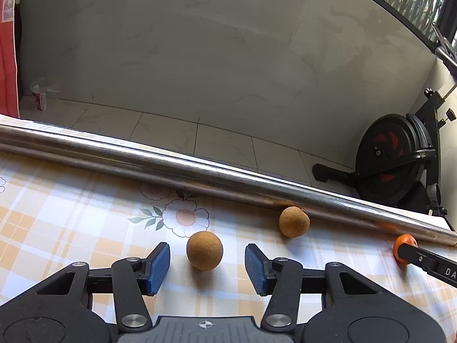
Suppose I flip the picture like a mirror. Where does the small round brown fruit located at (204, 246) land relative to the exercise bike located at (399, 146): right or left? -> right
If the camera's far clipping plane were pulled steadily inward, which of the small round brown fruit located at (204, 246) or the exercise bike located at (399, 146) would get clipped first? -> the exercise bike
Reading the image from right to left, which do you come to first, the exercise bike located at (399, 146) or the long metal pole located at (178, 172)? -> the exercise bike
